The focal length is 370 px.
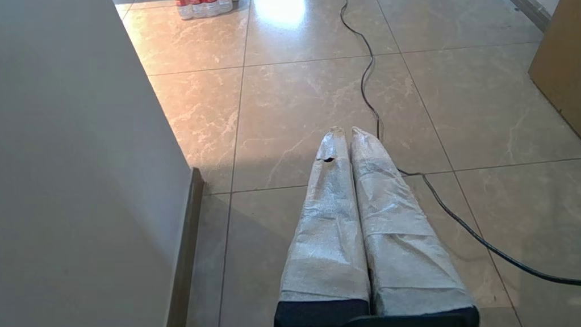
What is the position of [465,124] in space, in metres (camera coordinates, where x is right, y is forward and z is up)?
(0.537, 1.100, 0.119)

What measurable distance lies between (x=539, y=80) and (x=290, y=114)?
831mm

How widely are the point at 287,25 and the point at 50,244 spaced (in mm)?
1398

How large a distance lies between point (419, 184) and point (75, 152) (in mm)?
779

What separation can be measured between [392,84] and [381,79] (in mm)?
46

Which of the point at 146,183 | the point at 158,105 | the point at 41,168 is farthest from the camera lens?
the point at 158,105

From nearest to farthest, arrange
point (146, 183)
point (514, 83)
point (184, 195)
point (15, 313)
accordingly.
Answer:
point (15, 313), point (146, 183), point (184, 195), point (514, 83)

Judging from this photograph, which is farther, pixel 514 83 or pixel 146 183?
pixel 514 83

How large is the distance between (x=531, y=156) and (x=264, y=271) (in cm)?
78.9

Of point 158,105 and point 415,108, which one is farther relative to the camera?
point 415,108

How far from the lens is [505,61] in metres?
1.30

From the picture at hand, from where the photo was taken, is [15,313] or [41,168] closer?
[15,313]

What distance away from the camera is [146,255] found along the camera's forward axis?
0.67 metres

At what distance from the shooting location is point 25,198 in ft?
1.35

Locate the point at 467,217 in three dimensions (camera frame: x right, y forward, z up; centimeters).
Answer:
(43.3, 87.9, -13.3)

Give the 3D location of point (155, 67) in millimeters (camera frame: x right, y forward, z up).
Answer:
(-528, 1482, 375)

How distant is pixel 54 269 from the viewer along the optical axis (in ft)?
1.45

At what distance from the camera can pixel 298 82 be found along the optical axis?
4.357 feet

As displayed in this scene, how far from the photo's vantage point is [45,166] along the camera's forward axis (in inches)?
17.58

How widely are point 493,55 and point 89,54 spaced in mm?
1334

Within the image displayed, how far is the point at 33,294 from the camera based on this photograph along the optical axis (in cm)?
40.4

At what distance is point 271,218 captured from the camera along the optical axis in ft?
3.08

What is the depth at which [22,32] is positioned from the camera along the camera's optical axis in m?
0.43
